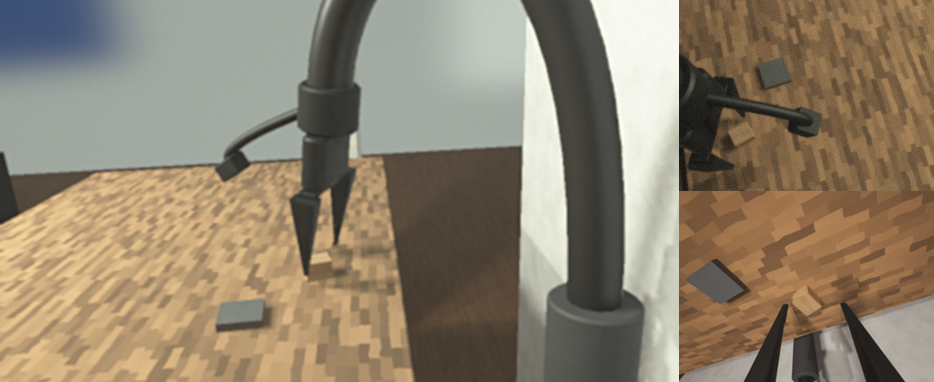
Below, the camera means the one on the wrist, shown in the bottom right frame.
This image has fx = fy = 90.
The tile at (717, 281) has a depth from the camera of thirteen centimetres.
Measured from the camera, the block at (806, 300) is fourteen centimetres away.
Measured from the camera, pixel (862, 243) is twelve centimetres away.
